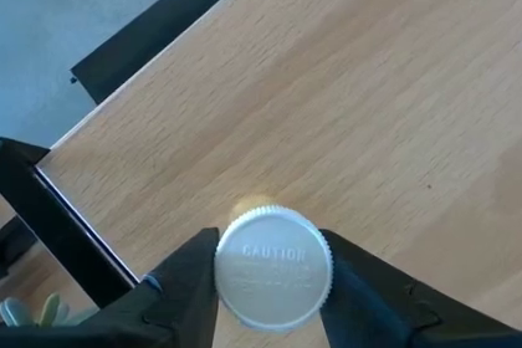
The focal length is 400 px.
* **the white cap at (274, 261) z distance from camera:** 88 millimetres.
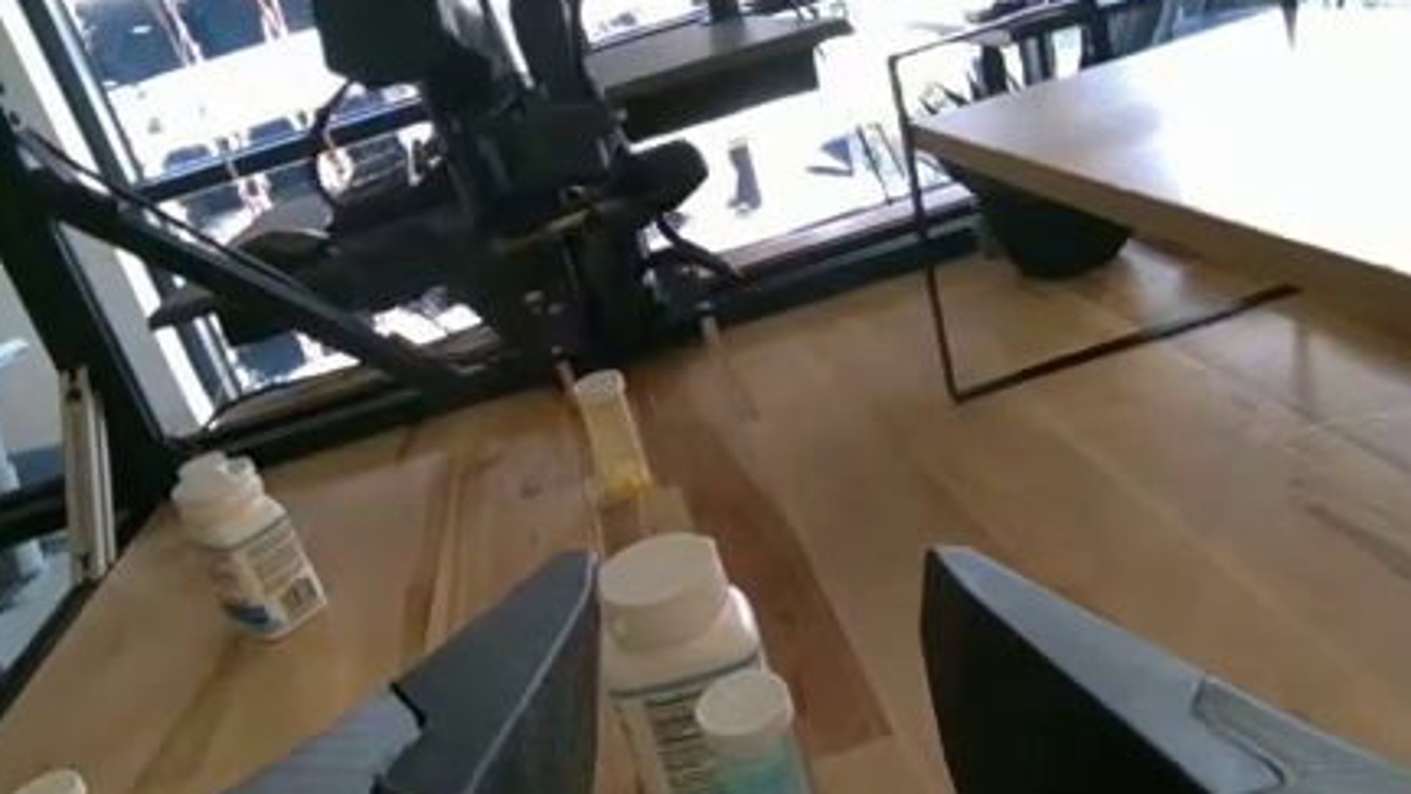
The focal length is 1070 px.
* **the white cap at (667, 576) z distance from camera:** 319 millimetres.
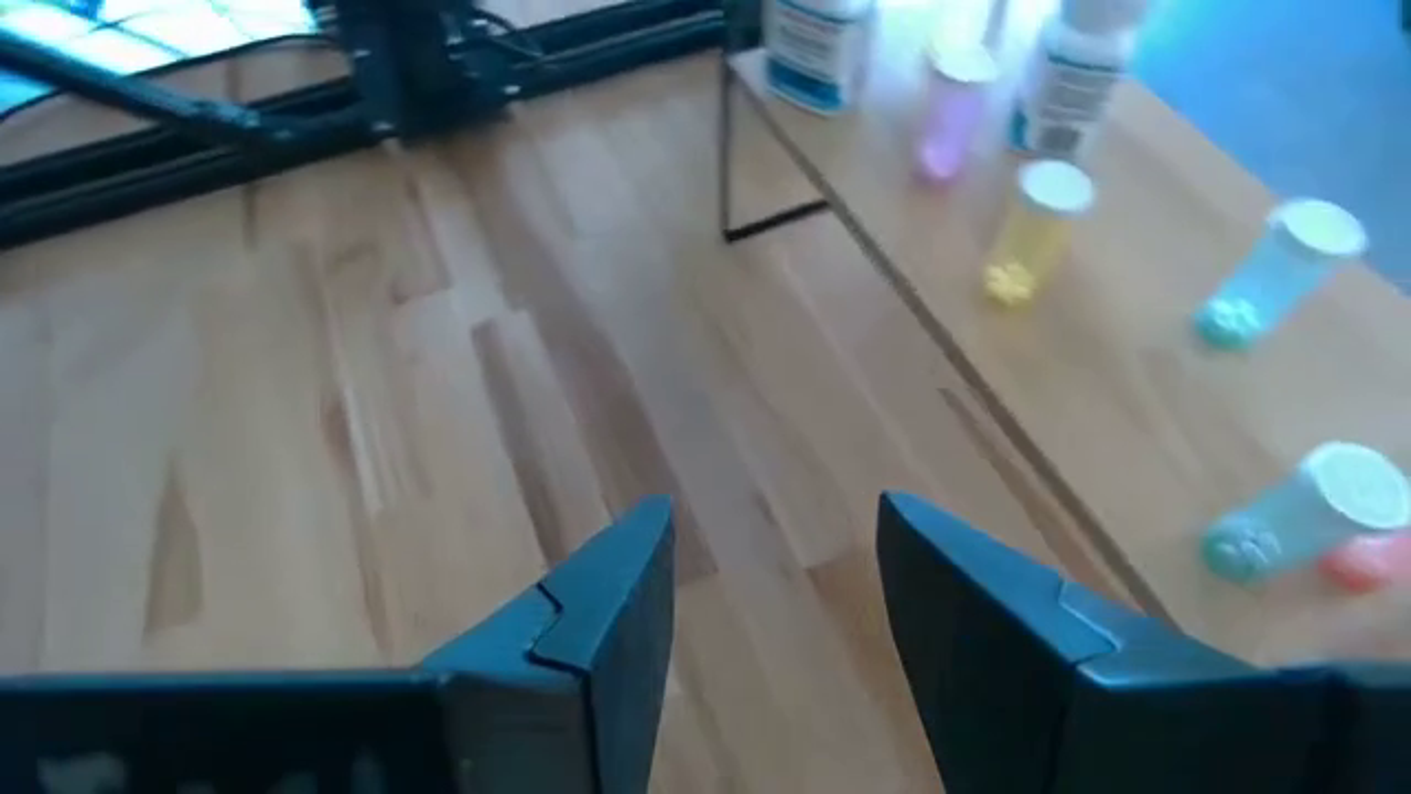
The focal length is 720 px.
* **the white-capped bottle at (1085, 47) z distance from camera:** 313 millimetres.
